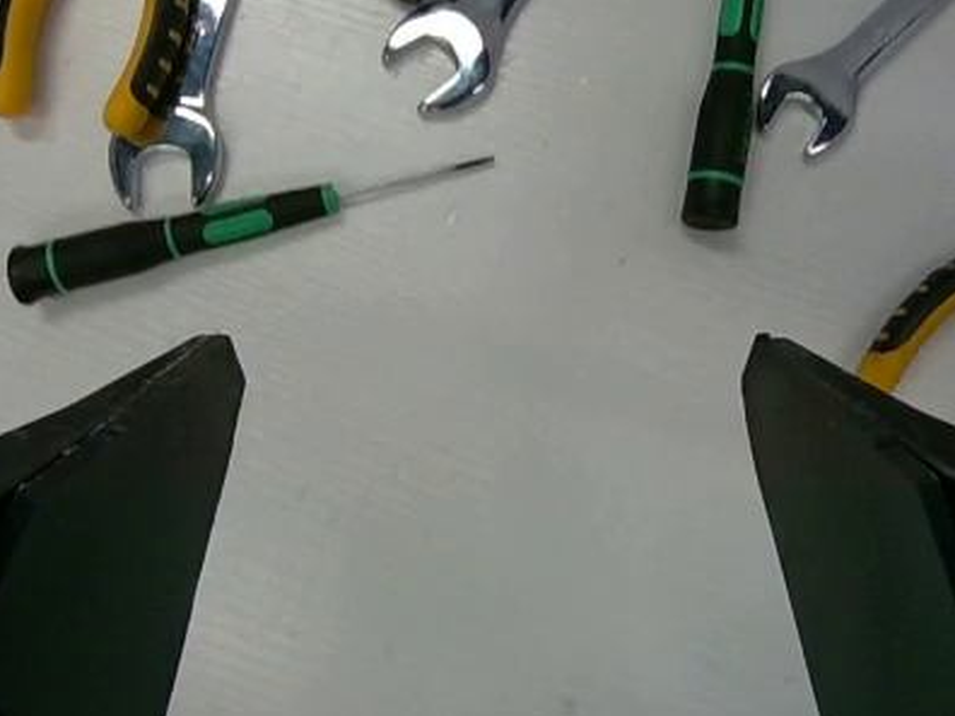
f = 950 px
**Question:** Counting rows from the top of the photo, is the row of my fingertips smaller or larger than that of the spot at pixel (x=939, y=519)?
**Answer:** smaller

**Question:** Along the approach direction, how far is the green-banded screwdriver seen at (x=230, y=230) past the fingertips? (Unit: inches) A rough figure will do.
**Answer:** about 4in

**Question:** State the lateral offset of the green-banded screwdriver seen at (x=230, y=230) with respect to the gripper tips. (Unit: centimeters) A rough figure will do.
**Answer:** left 8cm

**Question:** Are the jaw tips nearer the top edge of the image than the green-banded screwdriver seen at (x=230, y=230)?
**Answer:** no

